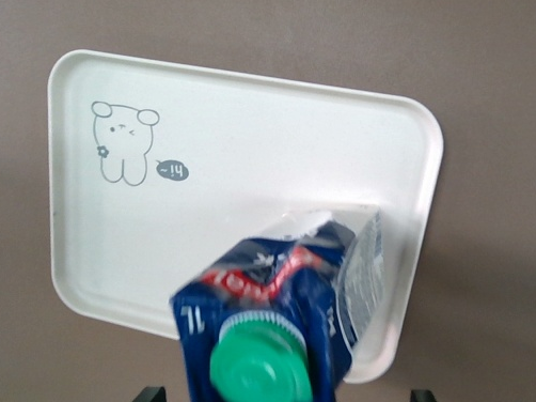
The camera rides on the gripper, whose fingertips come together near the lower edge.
Query: How does the arm need to move the fingertips, in the gripper frame, to reach the tray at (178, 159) (centimeters)?
Result: To get to the tray: 10.2 centimeters left, 11.2 centimeters up and 18.6 centimeters forward.
